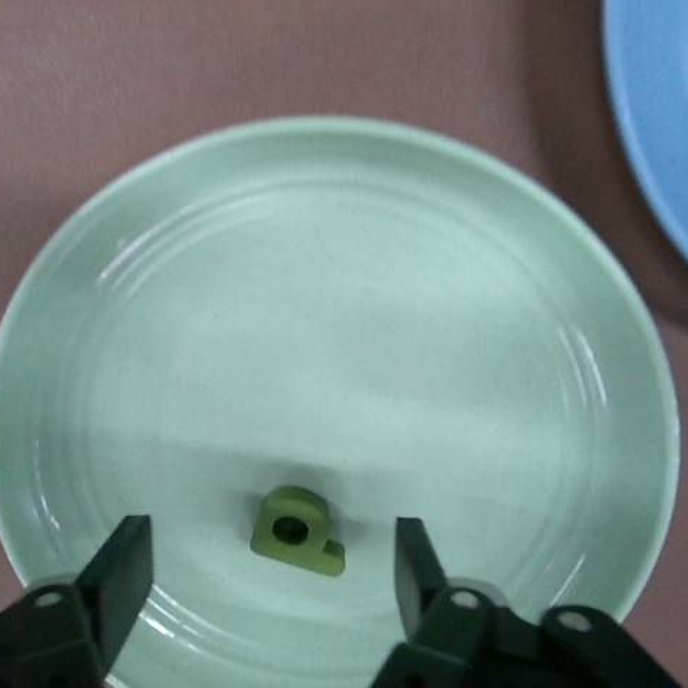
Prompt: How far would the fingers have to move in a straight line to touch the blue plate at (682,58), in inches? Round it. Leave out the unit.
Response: 7

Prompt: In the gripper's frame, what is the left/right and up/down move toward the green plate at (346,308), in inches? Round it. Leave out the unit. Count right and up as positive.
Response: (1, 3)

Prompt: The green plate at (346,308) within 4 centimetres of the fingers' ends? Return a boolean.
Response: False

